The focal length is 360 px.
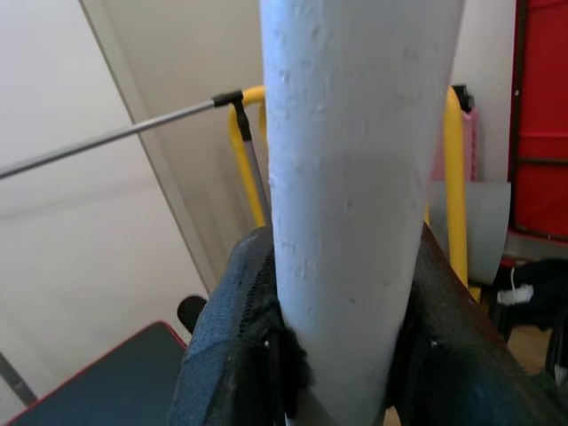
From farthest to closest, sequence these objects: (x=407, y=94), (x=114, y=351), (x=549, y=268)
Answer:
(x=549, y=268) → (x=114, y=351) → (x=407, y=94)

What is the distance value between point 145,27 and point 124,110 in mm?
215

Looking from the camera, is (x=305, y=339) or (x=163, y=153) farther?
(x=163, y=153)

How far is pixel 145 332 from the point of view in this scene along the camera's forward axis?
2.021 ft

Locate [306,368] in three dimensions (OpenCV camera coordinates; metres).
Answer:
(0.004, 0.027, 0.063)

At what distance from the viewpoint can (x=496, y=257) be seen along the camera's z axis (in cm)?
83.9

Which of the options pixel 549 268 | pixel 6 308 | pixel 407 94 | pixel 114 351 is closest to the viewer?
pixel 407 94

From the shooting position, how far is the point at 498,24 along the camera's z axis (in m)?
0.82

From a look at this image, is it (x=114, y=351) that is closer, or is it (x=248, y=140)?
(x=114, y=351)

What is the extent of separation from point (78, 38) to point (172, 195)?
0.41 m

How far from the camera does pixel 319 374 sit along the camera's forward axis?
62mm

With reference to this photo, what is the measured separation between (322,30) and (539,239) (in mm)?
1079

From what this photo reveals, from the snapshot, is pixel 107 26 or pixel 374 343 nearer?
pixel 374 343

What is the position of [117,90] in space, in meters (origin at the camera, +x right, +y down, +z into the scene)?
(-0.386, -0.283, 0.824)

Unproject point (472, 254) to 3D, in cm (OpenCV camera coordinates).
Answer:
(45.2, 10.1, 85.4)

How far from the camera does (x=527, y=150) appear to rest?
33.65 inches

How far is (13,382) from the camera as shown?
671 mm

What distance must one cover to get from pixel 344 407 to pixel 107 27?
37.60 inches

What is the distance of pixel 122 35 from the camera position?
2.716 ft

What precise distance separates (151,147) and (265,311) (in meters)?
0.91

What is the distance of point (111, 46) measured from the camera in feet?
2.65

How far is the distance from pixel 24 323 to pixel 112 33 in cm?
67.1

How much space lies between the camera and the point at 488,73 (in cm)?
87.4
